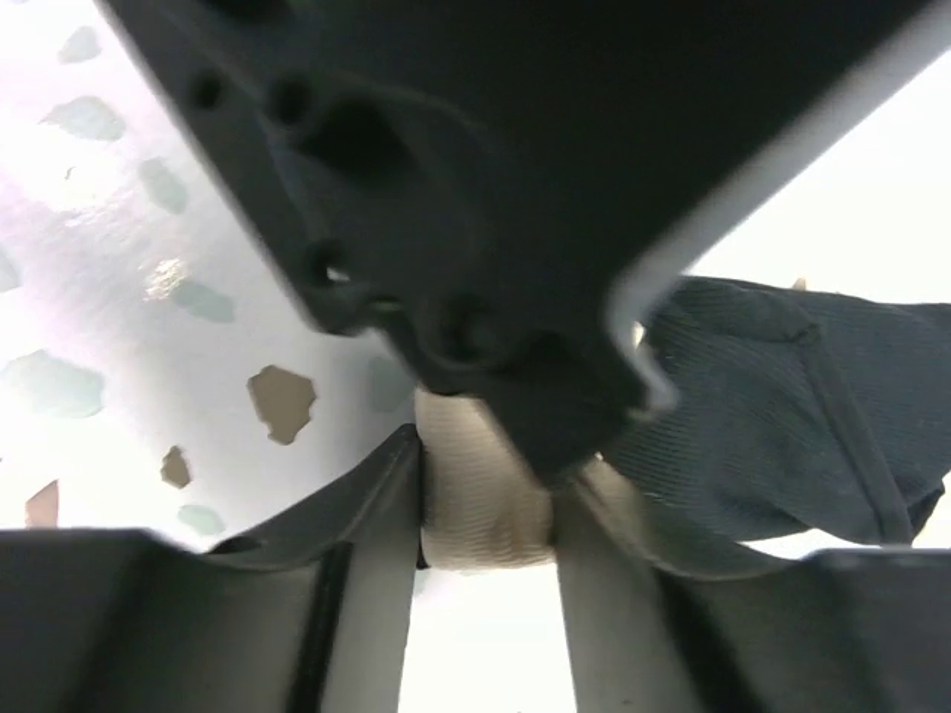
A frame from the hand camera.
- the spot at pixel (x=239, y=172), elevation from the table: 8.6 cm.
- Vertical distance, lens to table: 14.0 cm.
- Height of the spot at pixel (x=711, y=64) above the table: 11.4 cm.
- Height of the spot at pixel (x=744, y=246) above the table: 0.0 cm.
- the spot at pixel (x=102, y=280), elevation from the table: 0.0 cm.
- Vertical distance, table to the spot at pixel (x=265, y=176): 8.8 cm.
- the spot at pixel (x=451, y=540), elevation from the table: 2.5 cm.
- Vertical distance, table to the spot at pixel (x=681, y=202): 11.3 cm.
